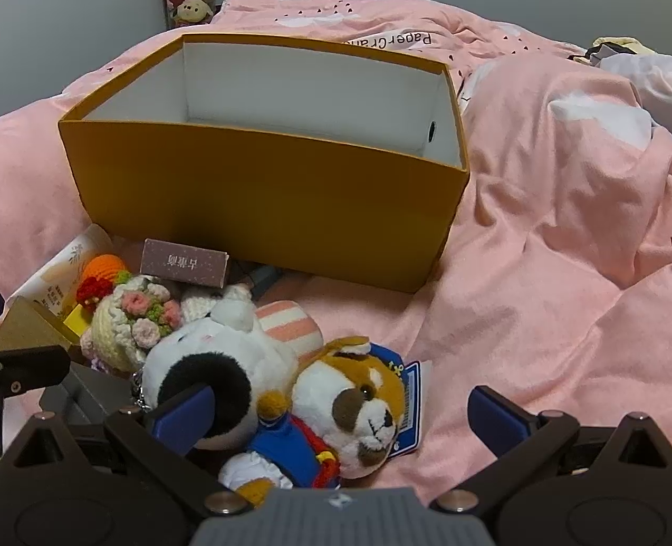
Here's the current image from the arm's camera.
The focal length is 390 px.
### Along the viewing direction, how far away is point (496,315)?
roughly 0.220 m

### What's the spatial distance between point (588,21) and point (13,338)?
roughly 2.265 m

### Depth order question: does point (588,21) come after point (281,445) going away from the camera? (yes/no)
yes

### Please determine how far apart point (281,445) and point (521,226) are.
roughly 0.232 m

